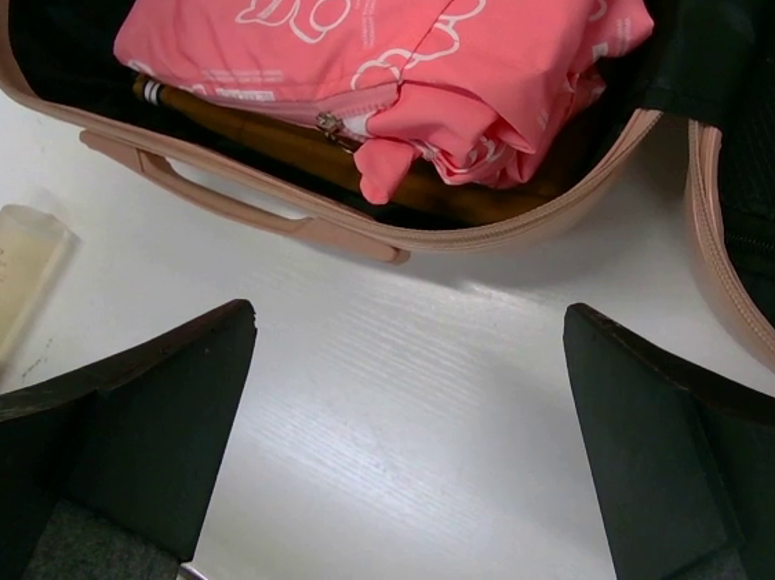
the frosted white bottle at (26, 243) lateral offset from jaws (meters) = 0.319 left
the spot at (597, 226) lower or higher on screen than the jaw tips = higher
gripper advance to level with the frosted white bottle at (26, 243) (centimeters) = 19.6
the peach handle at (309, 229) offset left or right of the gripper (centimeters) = 5.4 left
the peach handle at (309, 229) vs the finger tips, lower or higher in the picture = higher
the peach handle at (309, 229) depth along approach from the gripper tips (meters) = 0.100
